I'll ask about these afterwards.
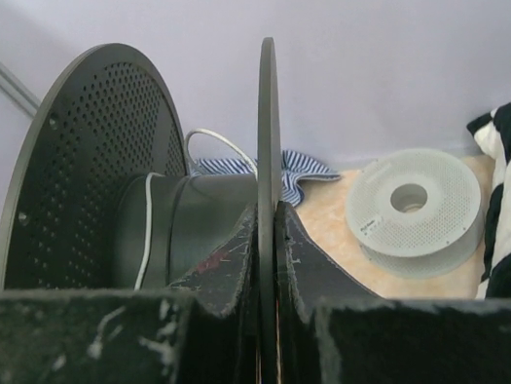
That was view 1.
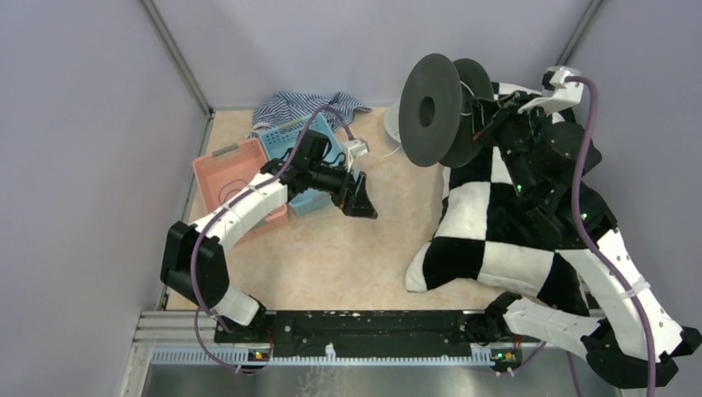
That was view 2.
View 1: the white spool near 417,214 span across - 7.6 in
